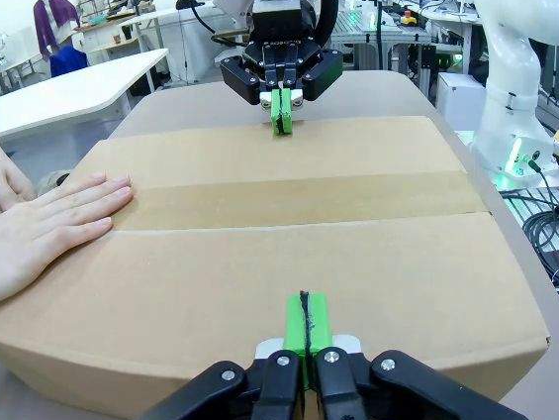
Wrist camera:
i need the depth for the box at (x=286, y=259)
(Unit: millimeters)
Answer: About 202 mm.
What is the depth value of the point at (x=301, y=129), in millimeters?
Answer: Its depth is about 319 mm.
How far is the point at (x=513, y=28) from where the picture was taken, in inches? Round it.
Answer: 19 in or so.
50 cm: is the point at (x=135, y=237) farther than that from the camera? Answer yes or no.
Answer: No
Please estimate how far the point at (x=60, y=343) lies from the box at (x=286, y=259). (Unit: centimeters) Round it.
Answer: Somewhere around 14 cm.
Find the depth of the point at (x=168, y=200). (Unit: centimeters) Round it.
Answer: Approximately 26 cm.
